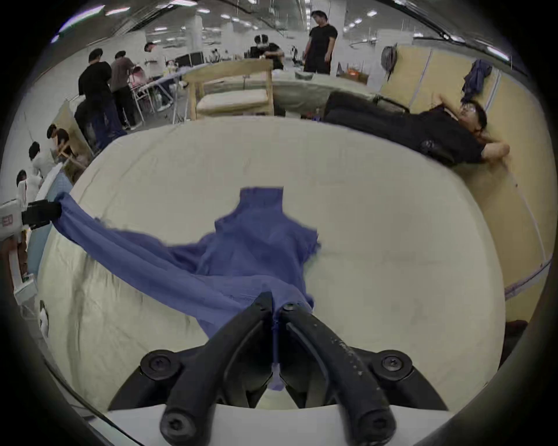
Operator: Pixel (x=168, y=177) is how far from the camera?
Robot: About 0.35 meters from the camera.
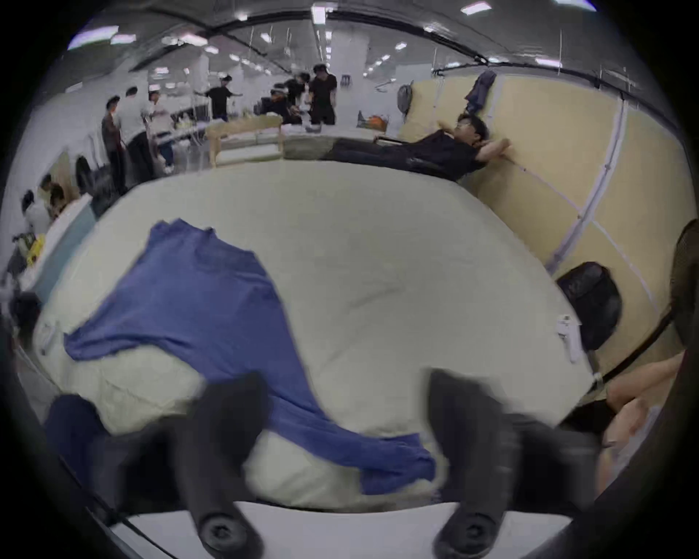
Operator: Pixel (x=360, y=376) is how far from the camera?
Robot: About 0.28 meters from the camera.
